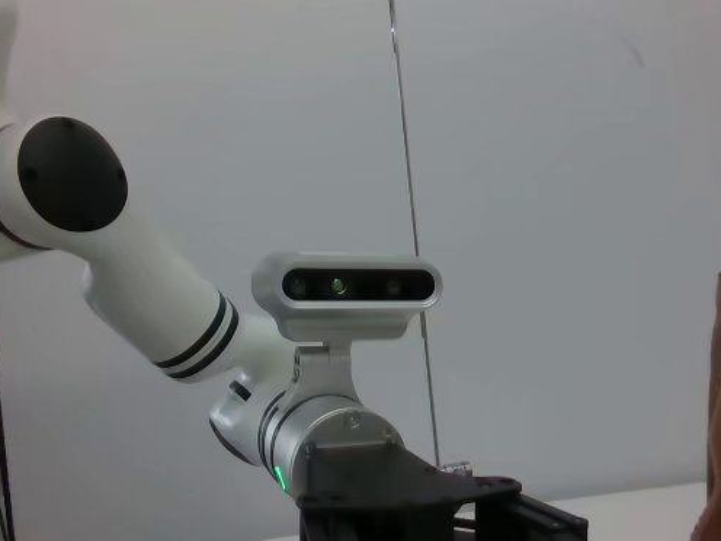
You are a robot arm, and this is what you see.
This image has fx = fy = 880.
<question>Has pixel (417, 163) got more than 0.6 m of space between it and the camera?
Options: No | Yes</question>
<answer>Yes</answer>
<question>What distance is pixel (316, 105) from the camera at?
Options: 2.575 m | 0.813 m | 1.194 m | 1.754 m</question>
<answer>0.813 m</answer>
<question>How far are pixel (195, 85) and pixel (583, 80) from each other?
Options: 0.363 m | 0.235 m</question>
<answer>0.363 m</answer>
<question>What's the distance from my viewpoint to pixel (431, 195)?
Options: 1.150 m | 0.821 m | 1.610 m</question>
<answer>0.821 m</answer>
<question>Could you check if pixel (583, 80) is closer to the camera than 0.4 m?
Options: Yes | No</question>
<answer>No</answer>
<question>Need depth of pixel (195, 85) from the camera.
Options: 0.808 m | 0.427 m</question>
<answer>0.808 m</answer>
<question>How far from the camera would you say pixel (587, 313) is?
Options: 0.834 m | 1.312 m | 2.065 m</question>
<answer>0.834 m</answer>
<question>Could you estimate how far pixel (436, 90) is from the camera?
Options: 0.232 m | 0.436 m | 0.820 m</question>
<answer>0.820 m</answer>
